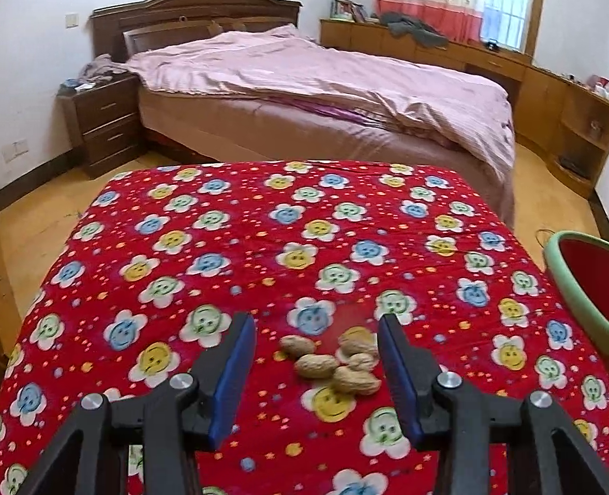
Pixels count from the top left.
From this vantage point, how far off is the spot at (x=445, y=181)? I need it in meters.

about 0.452 m

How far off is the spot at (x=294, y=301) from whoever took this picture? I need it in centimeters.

about 26.6 cm

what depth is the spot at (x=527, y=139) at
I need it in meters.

about 2.332 m

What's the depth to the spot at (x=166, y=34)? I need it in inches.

about 65.8 in

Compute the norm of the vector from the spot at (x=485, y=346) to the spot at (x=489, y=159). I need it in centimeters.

about 71.6 cm

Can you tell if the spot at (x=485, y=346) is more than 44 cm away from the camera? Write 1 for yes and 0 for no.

0

